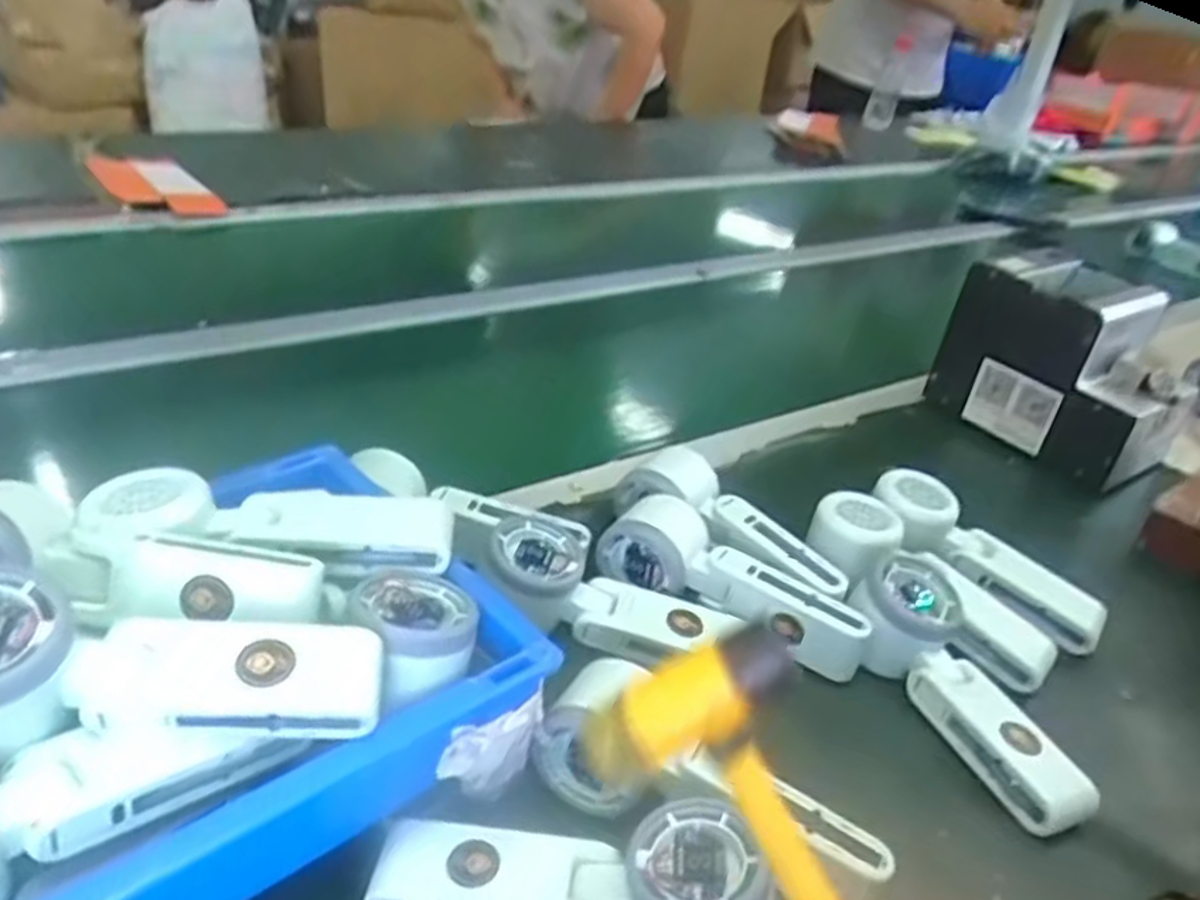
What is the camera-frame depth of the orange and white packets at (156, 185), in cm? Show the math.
Opposite edges: (88, 170), (219, 197)
True size across the line of sight ≈ 17.0 cm
Apparent size = sqrt((219 - 88)^2 + (197 - 170)^2) = 134 px
Focal length ≈ 900 px
Distance = focal length * true size / apparent size = 900 * 17.0 / 134 = 114.2 cm
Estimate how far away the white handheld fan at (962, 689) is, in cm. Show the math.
Opposite edges: (873, 562), (1055, 835)
True size across the line of sight ≈ 18.4 cm
Apparent size = sqrt((1055 - 873)^2 + (835 - 562)^2) = 328 px
Distance = focal length * true size / apparent size = 900 * 18.4 / 328 = 50.5 cm
